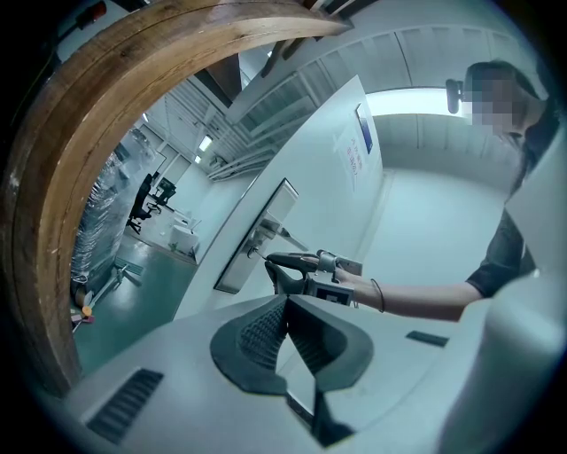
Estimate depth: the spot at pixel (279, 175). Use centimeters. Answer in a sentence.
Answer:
Relative to the camera, the spot at pixel (279, 175) sits at a depth of 32.9cm.
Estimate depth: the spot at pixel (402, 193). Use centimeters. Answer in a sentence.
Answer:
Relative to the camera, the spot at pixel (402, 193) sits at a depth of 89.9cm.
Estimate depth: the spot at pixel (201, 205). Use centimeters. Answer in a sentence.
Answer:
Relative to the camera, the spot at pixel (201, 205) sits at a depth of 460.6cm.
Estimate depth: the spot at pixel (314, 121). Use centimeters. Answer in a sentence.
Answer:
Relative to the camera, the spot at pixel (314, 121) sits at a depth of 35.3cm.
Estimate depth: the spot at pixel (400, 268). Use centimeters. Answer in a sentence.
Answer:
Relative to the camera, the spot at pixel (400, 268) sits at a depth of 71.3cm.
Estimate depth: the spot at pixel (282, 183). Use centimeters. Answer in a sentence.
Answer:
Relative to the camera, the spot at pixel (282, 183) sits at a depth of 33.8cm.
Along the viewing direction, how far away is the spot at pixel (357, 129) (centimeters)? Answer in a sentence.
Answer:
From where the picture was taken, the spot at pixel (357, 129) is about 53.8cm away.
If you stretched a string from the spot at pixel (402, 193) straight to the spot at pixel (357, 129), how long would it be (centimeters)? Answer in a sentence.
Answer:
The vector from the spot at pixel (402, 193) to the spot at pixel (357, 129) has a length of 75.1cm.
